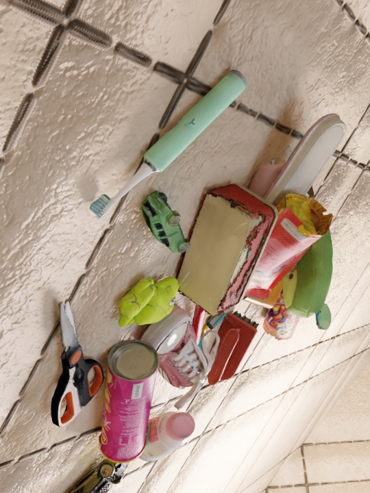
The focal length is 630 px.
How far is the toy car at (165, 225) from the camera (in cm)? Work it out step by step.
Edges: (148, 194), (182, 252)
True span parallel to the image plane ≈ 7.9 cm
Span in the image = √((182 − 148)² + (252 − 194)²) = 67 px
Distance from the camera = focal length × true span / span in the image = 630 × 7.9 / 67 = 74.3 cm
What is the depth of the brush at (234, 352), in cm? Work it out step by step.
Edges: (244, 317), (209, 384)
True span parallel to the image plane ≈ 14.0 cm
Span in the image = √((244 − 209)² + (384 − 317)²) = 76 px
Distance from the camera = focal length × true span / span in the image = 630 × 14.0 / 76 = 116.1 cm
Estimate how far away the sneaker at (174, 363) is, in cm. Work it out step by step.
Edges: (176, 304), (179, 409)
True span parallel to the image plane ≈ 15.9 cm
Span in the image = √((179 − 176)² + (409 − 304)²) = 105 px
Distance from the camera = focal length × true span / span in the image = 630 × 15.9 / 105 = 95.4 cm
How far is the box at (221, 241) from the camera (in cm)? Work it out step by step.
Edges: (248, 190), (196, 305)
True span parallel to the image plane ≈ 16.9 cm
Span in the image = √((248 − 196)² + (305 − 190)²) = 126 px
Distance from the camera = focal length × true span / span in the image = 630 × 16.9 / 126 = 84.5 cm
